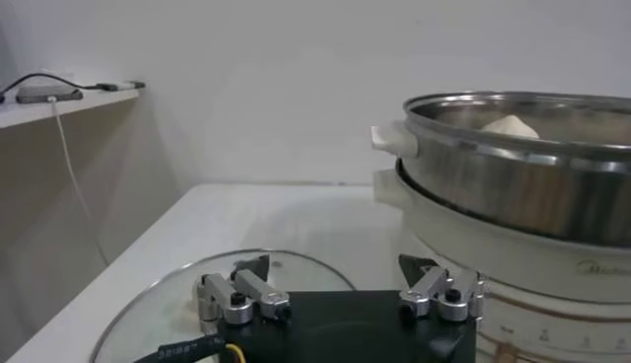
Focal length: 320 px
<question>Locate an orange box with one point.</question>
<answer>Orange box not visible</answer>
